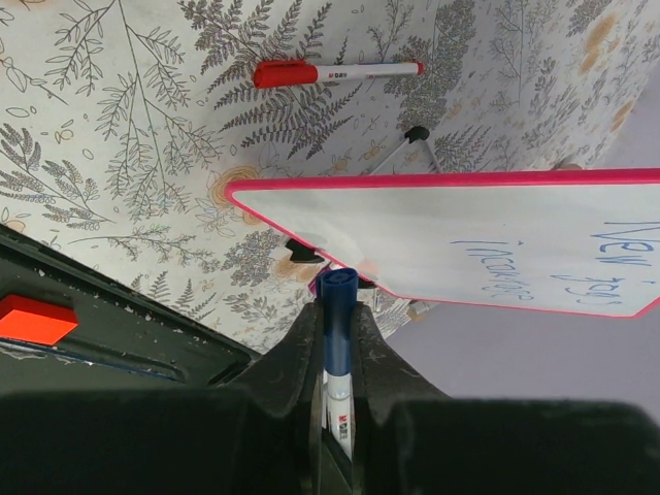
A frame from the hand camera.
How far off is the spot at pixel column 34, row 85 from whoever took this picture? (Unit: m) 0.208m
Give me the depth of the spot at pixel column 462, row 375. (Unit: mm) 886mm
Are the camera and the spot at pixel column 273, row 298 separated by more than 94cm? no
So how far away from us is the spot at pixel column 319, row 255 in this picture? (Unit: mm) 437mm
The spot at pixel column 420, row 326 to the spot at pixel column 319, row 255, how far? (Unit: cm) 56.9cm
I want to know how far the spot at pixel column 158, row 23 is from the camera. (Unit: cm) 21.7cm
